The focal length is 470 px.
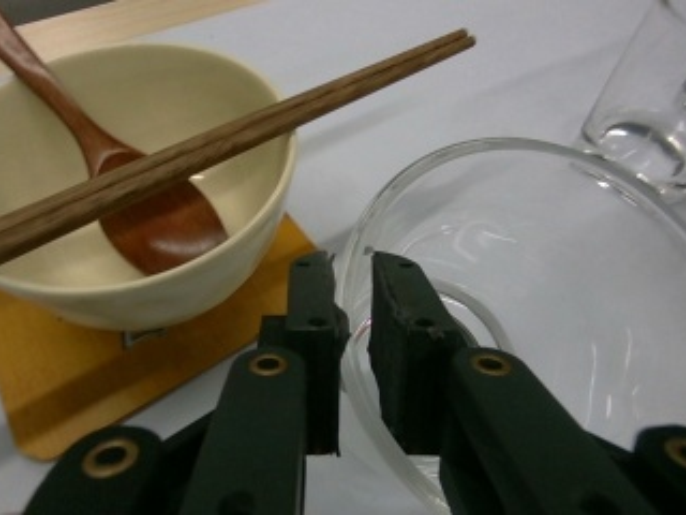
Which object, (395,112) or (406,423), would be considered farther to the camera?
(395,112)

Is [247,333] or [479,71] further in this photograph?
[479,71]

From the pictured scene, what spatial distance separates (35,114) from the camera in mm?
176

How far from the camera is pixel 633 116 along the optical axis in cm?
23.1

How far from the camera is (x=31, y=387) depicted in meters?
0.169

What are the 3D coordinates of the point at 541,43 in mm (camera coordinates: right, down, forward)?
(140, -151, 338)

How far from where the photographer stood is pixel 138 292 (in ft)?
0.418

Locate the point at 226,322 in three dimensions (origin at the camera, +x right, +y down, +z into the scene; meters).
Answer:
(-0.049, 0.027, 0.191)

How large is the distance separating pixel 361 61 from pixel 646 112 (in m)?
0.167

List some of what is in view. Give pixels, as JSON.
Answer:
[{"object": "clear glass", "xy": [554, 312]}]

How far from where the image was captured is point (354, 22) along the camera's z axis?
0.338m

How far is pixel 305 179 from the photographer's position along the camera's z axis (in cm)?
24.5

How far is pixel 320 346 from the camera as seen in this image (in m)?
0.077

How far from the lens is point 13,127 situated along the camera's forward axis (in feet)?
0.559

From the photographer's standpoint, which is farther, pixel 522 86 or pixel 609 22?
pixel 609 22

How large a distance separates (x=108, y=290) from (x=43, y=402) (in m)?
0.080

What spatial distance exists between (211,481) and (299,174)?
210 mm
